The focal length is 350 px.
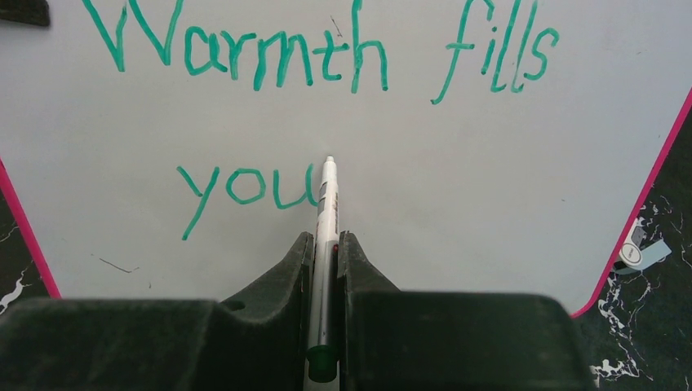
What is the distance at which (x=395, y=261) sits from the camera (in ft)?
0.83

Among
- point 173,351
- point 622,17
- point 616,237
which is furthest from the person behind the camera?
point 616,237

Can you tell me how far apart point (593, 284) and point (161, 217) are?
1.111 feet

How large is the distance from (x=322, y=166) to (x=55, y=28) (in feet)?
0.47

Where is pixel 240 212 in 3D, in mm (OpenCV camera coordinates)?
(-66, 8, 221)

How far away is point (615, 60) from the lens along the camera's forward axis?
0.21m

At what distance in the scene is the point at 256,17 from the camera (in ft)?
0.57

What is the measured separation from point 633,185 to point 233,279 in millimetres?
294

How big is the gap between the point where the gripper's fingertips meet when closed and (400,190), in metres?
0.09

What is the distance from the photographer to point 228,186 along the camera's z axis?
21.2 centimetres

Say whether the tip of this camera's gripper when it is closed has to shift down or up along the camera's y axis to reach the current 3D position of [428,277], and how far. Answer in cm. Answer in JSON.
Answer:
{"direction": "down", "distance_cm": 4.1}

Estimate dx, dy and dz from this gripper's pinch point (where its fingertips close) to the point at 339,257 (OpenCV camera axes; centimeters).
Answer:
(0.5, 0.1, -3.4)

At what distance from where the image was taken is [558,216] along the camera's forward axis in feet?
0.84

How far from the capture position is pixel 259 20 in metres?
0.17

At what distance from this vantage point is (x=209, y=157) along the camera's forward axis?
0.20 meters

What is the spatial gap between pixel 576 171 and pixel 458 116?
101 mm

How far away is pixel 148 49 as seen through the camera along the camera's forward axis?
0.17 metres

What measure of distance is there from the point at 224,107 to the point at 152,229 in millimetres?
91

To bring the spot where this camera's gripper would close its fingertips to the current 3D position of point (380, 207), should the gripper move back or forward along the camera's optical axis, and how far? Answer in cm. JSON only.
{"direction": "forward", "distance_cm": 8.4}

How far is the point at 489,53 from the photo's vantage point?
0.20 metres

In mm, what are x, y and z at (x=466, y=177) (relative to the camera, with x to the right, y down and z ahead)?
(78, -14, 231)

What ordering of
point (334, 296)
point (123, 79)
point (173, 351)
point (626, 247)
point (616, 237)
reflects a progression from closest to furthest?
point (173, 351) → point (334, 296) → point (123, 79) → point (616, 237) → point (626, 247)

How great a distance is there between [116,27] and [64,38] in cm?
2.4

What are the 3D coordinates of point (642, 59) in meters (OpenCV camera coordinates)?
(0.179, -0.085, 0.211)

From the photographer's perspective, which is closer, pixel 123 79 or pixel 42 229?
pixel 123 79

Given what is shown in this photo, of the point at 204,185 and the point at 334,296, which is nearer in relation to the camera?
the point at 334,296

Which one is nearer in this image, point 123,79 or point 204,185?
point 123,79
